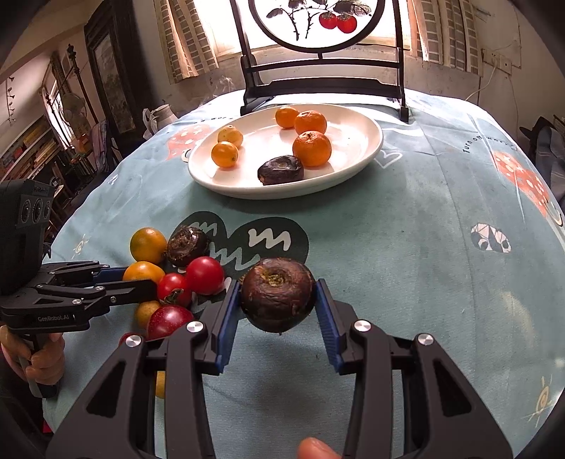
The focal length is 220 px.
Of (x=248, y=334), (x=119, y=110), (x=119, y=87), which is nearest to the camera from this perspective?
(x=248, y=334)

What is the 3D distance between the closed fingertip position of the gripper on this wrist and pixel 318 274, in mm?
38

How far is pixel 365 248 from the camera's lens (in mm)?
162

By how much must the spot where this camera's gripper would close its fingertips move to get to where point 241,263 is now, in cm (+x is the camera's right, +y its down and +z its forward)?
(-3.3, -0.9, 5.1)

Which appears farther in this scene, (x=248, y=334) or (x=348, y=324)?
(x=248, y=334)

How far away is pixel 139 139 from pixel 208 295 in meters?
1.675

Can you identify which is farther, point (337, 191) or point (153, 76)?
point (153, 76)

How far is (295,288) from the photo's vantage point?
106mm

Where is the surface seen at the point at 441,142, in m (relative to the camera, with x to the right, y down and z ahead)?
(0.245, -0.134, 0.241)

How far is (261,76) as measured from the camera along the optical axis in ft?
3.113

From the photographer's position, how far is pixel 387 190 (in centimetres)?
20.0

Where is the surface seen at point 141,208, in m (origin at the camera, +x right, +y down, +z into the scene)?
(-0.196, -0.031, 0.263)

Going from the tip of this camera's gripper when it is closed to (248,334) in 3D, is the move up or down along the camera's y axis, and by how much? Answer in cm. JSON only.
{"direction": "down", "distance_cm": 3.5}

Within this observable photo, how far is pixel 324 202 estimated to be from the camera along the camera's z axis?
0.672ft

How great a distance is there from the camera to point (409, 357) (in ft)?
0.198

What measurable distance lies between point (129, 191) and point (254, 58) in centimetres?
41.7

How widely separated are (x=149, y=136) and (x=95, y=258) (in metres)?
1.033

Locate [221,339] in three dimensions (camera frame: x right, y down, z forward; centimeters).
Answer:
(-2.3, 4.2, 7.5)

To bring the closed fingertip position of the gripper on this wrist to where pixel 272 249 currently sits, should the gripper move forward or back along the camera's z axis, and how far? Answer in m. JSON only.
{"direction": "forward", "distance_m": 0.049}

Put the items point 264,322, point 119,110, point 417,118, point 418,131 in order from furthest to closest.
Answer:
point 119,110 > point 417,118 > point 418,131 > point 264,322

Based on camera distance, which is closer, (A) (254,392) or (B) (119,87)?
(A) (254,392)

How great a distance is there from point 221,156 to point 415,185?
229 millimetres

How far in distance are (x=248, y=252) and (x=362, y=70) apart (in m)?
1.049

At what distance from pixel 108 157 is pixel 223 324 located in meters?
2.061

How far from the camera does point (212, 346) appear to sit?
71 mm

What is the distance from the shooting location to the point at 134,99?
3.360 feet

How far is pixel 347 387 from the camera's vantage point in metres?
0.099
